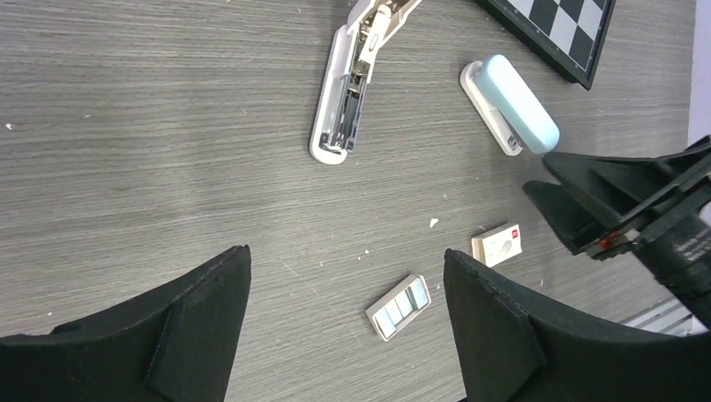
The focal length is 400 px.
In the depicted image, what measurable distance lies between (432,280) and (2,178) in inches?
12.61

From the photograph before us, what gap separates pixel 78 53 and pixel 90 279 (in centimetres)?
13.2

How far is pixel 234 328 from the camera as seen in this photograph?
0.422 feet

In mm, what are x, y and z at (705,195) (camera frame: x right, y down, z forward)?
(267, -4, 299)

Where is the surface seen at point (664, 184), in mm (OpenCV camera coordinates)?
(240, -13, 305)

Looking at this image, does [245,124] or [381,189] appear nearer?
[245,124]

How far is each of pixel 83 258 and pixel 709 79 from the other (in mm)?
807

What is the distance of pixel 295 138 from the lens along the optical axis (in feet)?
0.96

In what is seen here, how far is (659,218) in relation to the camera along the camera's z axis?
301mm

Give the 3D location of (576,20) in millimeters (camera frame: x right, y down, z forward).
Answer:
(230, -188, 414)

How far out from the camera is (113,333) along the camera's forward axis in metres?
0.07

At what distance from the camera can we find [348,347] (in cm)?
32.9

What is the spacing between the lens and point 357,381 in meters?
0.34

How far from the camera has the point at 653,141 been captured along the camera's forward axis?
0.56 meters

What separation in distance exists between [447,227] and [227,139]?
0.703 feet

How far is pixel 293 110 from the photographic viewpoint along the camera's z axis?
290 mm

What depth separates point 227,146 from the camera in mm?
269

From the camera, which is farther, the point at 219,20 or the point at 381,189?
the point at 381,189

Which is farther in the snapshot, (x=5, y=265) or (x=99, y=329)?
(x=5, y=265)

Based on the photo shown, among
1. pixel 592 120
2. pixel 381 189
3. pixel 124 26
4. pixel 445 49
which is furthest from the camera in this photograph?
pixel 592 120

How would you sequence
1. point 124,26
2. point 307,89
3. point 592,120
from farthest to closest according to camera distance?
point 592,120, point 307,89, point 124,26

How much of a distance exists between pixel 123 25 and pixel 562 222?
0.39 meters

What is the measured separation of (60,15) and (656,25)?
2.191 feet
